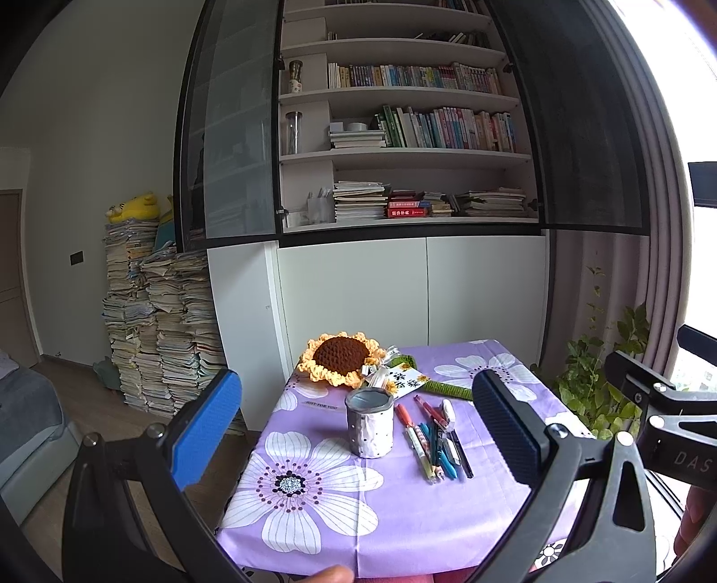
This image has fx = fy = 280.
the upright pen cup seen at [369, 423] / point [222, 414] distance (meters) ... 0.305
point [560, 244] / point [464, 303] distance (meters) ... 0.506
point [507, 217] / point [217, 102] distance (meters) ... 1.020
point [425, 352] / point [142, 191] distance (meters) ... 1.678
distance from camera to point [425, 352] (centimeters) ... 73.6
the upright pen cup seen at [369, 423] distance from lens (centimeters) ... 35.6
